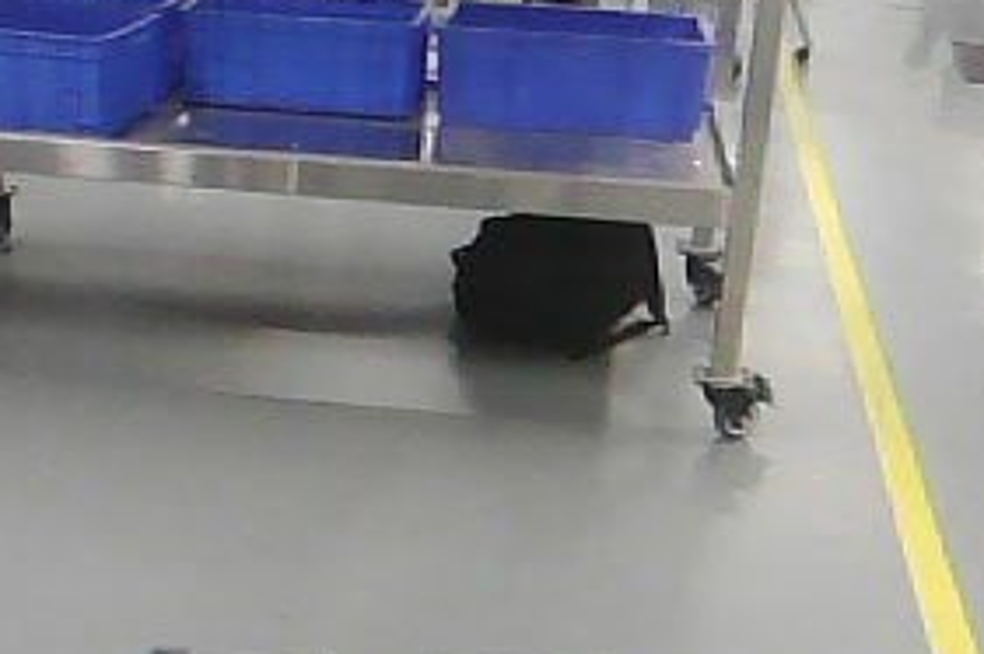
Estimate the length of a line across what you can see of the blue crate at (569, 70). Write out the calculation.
Real size ≈ 42.6 cm
Edges: (444, 62), (710, 80)
Size in pixels = sqrt((710 - 444)^2 + (80 - 62)^2) = 267 px
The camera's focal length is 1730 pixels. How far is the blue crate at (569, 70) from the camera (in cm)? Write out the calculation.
Depth = focal length * real size / size in pixels = 1730 * 42.6 / 267 = 276.0 cm
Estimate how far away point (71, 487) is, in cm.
231.4
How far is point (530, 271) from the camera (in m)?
2.90
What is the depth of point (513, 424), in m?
2.60
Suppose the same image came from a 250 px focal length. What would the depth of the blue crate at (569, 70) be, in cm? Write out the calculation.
Depth = focal length * real size / size in pixels = 250 * 42.6 / 267 = 39.9 cm
